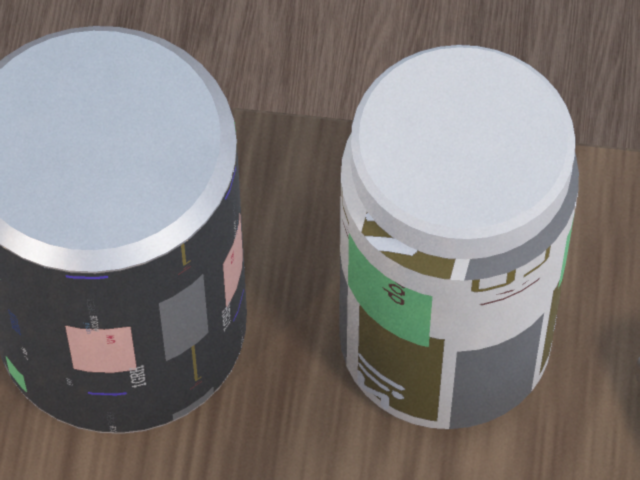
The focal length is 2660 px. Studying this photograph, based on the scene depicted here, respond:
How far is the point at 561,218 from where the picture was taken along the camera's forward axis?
0.688 meters

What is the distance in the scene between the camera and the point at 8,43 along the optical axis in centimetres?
161.1

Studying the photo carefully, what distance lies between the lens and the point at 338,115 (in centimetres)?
158.7

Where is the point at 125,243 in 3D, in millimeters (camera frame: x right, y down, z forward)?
(-49, 1, 675)

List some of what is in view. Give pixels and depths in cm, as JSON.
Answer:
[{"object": "jar", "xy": [454, 234], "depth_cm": 66.7}]

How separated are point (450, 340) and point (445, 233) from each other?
0.055 metres

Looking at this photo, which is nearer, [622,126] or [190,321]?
[190,321]

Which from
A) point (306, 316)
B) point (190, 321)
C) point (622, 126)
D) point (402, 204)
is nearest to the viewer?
point (402, 204)

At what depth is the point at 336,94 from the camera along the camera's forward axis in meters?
1.594

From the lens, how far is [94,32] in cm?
70.5

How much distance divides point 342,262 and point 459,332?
0.134ft

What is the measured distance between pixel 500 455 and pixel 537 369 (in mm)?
28

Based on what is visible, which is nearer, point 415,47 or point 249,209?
point 249,209

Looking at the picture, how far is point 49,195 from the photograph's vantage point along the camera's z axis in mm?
682

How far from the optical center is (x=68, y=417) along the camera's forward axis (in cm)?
76.2

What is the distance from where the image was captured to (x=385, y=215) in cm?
67.3

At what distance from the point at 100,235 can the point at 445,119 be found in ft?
0.305

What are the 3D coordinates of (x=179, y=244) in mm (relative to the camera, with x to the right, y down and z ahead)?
(-36, 1, 680)
